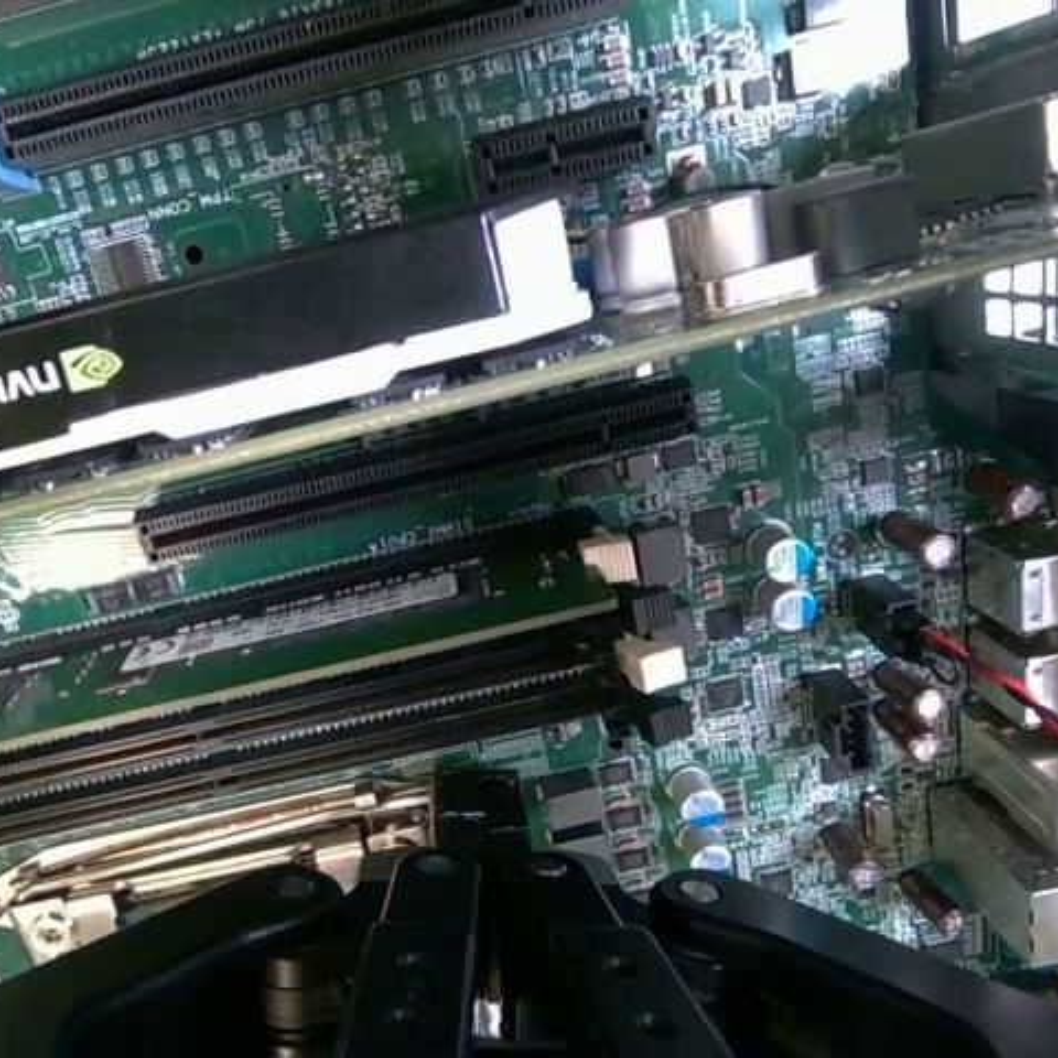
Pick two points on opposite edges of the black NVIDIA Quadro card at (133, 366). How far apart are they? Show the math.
Actual span ≈ 1.1 cm
Edge pixels: (116, 297), (149, 432)
Apparent span = sqrt((149 - 116)^2 + (432 - 297)^2) = 139 px
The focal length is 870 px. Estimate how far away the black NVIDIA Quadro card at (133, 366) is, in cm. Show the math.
Depth = focal length * actual span / apparent span = 870 * 1.1 / 139 = 6.9 cm
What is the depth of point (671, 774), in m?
0.164
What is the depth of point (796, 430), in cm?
14.4
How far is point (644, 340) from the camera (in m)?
0.067
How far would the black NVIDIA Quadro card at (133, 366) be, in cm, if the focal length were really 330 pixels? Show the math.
Depth = focal length * actual span / apparent span = 330 * 1.1 / 139 = 2.6 cm
